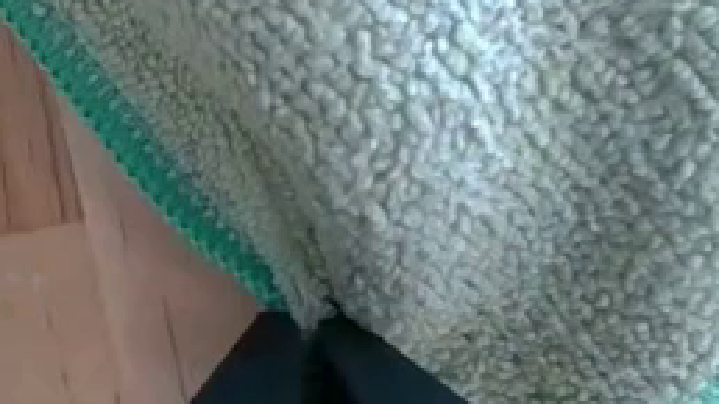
Give me the depth of the spot at [684, 32]. Roughly is fine. Reply in plain English. 10 centimetres or so.
Give me the depth of the spot at [330, 282]. Roughly is fine. Reply in plain English. 10 centimetres or so.
Give me the depth of the spot at [182, 238]. Roughly is fine. Reply in plain English. 11 centimetres or so.
Give me the depth of the spot at [288, 330]. Roughly is fine. Reply in plain English. 10 centimetres or so.
Give me the depth of the spot at [422, 229]. Roughly is fine. Reply in plain English. 10 centimetres or so.
Give me the depth of the spot at [90, 137]. Roughly is fine. Reply in plain English. 11 centimetres or so.
How far from the spot at [422, 229] is the spot at [636, 394]? Roughly is fine. Reply in plain English. Just about 3 centimetres.
